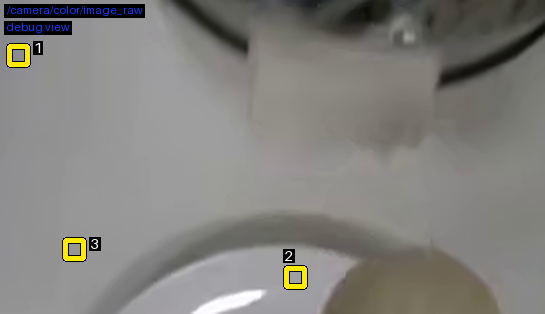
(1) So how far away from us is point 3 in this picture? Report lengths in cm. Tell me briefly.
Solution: Close to 47.1 centimetres.
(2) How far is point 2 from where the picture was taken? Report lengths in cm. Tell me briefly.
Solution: Maybe 45.7 centimetres.
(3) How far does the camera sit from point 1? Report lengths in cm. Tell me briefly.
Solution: It's 50.3 centimetres away.
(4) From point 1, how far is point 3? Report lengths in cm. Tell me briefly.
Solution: Around 15.8 centimetres, point to point.
